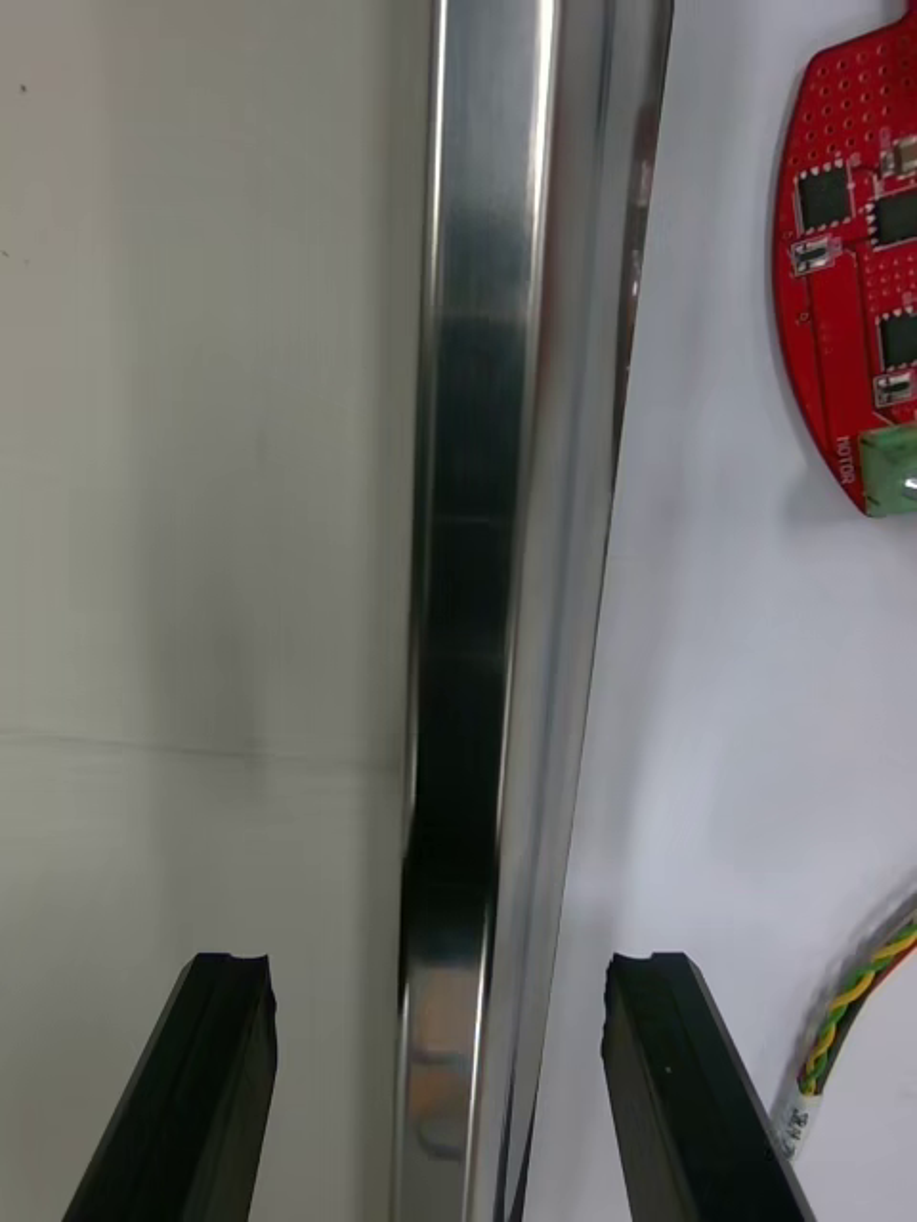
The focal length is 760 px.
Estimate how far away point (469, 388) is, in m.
0.069
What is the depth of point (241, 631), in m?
0.113
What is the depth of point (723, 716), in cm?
10.8
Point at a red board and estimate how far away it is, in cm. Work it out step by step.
Pixel: (858, 191)
Edges: (844, 42), (844, 493)
Apparent size = 493 - 42 = 451 px
Real size: about 5.0 cm
Depth = focal length * real size / apparent size = 760 * 5.0 / 451 = 8.4 cm
